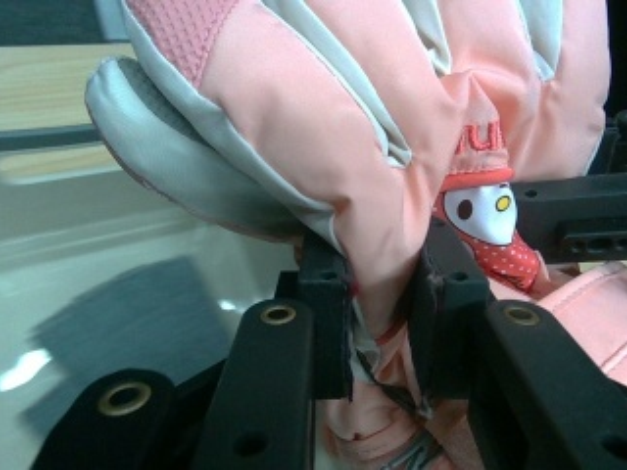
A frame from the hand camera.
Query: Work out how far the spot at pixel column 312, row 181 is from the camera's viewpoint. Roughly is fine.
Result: 8 cm.
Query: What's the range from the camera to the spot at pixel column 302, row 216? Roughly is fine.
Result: 8 cm.
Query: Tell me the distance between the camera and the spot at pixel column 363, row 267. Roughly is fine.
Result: 8 cm.
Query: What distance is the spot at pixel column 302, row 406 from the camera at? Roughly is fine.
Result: 5 cm.
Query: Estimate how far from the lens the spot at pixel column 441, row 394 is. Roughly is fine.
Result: 8 cm.
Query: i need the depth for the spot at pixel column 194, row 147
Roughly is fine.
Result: 8 cm.
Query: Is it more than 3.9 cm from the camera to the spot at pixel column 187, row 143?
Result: Yep.
